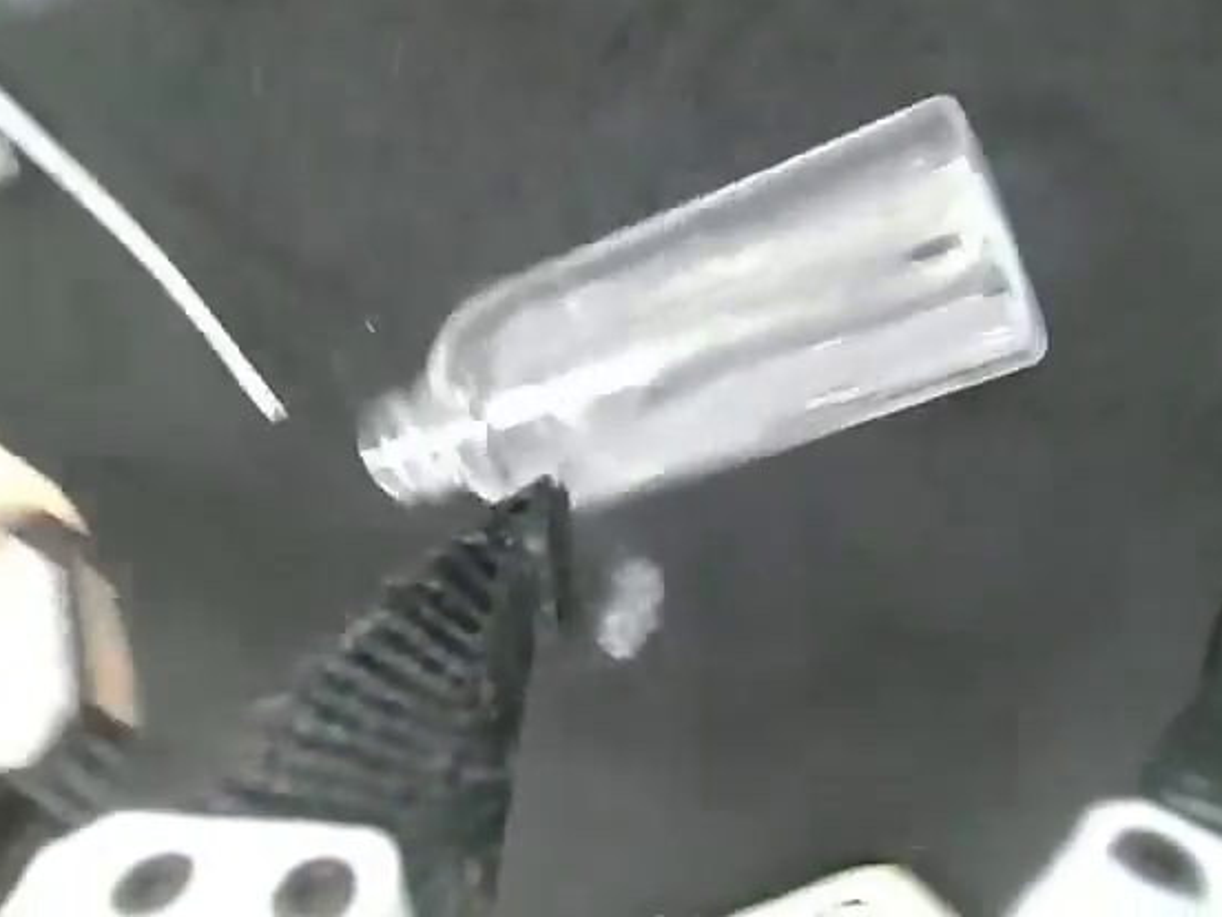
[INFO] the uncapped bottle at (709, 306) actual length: 5 inches
